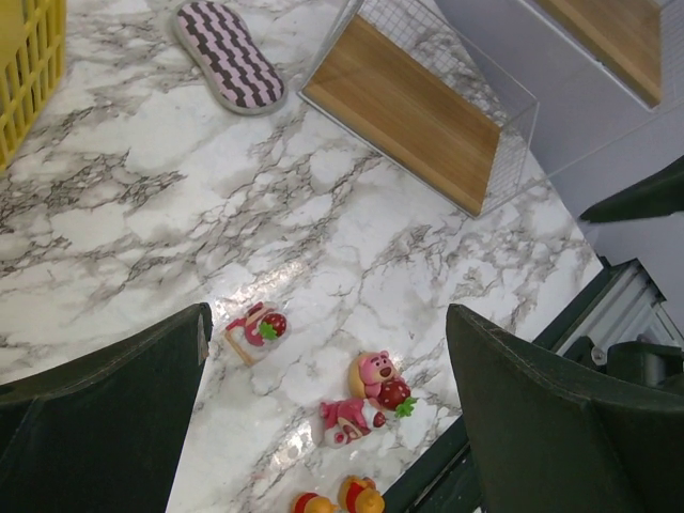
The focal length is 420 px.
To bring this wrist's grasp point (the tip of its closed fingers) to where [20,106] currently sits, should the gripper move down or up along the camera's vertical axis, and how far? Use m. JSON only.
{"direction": "up", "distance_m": 0.140}

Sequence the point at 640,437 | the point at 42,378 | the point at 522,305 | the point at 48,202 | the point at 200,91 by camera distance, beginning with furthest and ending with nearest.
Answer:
the point at 522,305, the point at 200,91, the point at 48,202, the point at 42,378, the point at 640,437

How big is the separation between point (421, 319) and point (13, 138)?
1.415ft

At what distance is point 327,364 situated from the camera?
0.431 meters

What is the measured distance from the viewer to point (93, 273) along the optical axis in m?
0.361

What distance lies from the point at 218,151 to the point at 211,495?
334 millimetres

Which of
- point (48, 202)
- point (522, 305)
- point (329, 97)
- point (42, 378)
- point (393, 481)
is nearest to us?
point (42, 378)

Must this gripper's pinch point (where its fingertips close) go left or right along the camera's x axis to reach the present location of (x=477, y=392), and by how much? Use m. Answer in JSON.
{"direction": "right", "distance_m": 0.043}

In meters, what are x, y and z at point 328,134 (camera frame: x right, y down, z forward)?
(-0.020, -0.161, 0.528)

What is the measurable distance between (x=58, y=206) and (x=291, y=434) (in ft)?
0.963

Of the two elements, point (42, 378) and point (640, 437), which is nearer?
point (640, 437)

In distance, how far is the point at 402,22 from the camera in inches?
26.38

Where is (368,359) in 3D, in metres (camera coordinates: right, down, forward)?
(0.023, 0.098, 0.421)

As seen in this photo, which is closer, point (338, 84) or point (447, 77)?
point (338, 84)

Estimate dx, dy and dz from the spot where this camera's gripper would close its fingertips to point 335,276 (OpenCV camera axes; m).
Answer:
(-0.005, -0.003, 0.319)

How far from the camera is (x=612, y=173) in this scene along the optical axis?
70.4 centimetres

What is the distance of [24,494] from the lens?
66 millimetres

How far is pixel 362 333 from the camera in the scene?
461 millimetres

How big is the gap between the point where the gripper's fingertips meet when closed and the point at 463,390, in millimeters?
52

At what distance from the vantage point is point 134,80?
43.4 cm

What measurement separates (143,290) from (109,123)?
17.3cm

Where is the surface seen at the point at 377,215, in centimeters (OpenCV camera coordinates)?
(4.1, -5.8, 52.3)

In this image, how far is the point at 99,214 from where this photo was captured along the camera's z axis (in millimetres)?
379

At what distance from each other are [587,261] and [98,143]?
0.712 m

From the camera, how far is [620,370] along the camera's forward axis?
466 mm

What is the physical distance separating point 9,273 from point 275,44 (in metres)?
0.397

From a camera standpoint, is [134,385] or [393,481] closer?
[134,385]
